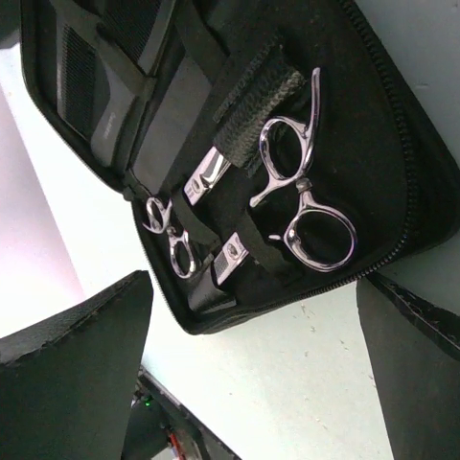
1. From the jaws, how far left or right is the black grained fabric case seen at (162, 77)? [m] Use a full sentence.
The left/right gap between the gripper fingers and the black grained fabric case seen at (162, 77) measures 0.042 m left.
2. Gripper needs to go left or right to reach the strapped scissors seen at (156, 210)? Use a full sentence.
For alignment with the strapped scissors seen at (156, 210), the direction of travel is left.
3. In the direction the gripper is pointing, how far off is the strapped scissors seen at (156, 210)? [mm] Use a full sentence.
Along the gripper's pointing direction, the strapped scissors seen at (156, 210) lies ahead of the fingertips by 85 mm.
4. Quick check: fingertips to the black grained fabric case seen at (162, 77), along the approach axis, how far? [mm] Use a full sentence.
Along the tool axis, the black grained fabric case seen at (162, 77) sits beyond the tool tip by 89 mm.
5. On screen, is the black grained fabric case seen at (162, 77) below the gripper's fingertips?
No.
